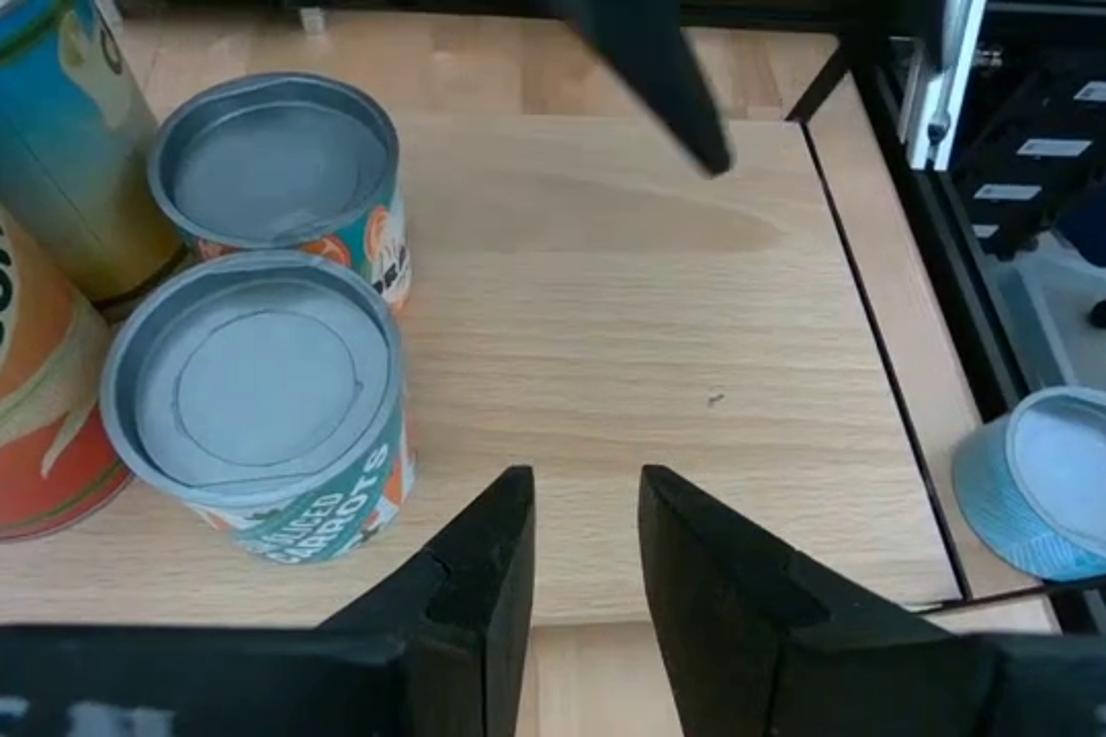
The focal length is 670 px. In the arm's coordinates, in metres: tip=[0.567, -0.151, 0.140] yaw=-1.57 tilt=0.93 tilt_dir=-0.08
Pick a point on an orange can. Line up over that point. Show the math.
Orange can: at (281, 175)
Where the gripper would land: (529, 618)
Error right in the picture ≈ -0.074 m
Error up in the picture ≈ 0.101 m
Picture right, in the arm's axes = (cos(yaw), sin(yaw)) = (cos(-1.57), sin(-1.57)) = (0.001, -1.000)
Picture up, in the arm's axes = (-sin(yaw), cos(yaw)) = (1.000, 0.001)
Move = error right × picture right + error up × picture up = -0.074 × (0.001, -1.000) + 0.101 × (1.000, 0.001) = (0.101, 0.074) m
New position = tip + move = (0.567, -0.151) + (0.101, 0.074) = (0.668, -0.077) m
Length of the move = √(0.101² + 0.074²) = 0.125 m
Lined up to begin with (within 0.02 m)? 0.125 ≥ 0.02, so no
